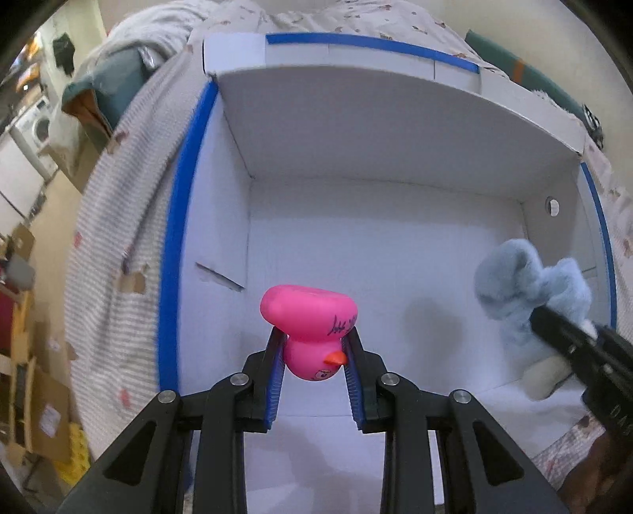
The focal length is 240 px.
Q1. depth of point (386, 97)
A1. 4.8 in

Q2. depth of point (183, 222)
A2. 3.6 in

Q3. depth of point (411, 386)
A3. 2.8 in

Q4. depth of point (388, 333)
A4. 7.5 in

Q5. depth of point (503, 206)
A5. 8.6 in

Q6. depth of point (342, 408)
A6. 6.9 in

